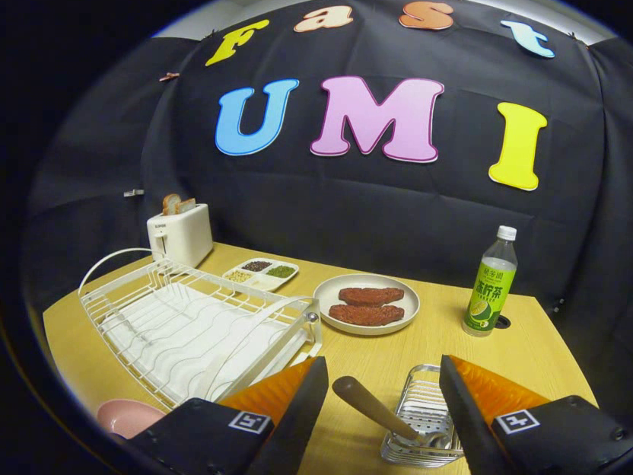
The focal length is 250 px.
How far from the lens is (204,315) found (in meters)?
0.398

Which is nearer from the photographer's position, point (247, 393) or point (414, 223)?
point (247, 393)

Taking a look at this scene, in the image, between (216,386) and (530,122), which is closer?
(216,386)

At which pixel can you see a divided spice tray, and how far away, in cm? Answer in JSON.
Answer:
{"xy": [261, 273], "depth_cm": 58.1}

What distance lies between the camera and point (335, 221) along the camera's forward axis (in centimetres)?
71.1

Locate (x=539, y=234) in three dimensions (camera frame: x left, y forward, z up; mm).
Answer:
(-631, 506, 31)

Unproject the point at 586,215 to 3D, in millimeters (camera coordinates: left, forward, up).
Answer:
(-811, 422, 115)

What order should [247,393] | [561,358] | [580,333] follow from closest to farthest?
1. [247,393]
2. [561,358]
3. [580,333]

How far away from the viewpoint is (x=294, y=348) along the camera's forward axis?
0.323 metres

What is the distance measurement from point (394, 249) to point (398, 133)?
37.3 cm

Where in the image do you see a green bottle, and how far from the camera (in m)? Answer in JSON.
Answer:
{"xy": [490, 292], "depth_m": 0.308}

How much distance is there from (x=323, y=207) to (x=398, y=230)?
22.4 centimetres

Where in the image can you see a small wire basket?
[421, 422]

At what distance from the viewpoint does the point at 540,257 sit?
0.517 meters

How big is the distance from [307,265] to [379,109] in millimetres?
532

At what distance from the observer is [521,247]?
537mm

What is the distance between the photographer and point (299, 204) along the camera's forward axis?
0.738m

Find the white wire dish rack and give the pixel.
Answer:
(193, 329)

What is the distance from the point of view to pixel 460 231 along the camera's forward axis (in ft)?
1.948

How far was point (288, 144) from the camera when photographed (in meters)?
0.708

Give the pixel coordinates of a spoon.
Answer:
(376, 409)

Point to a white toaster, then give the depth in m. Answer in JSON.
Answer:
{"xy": [180, 234], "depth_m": 0.557}

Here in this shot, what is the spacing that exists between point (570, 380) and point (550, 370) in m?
0.045
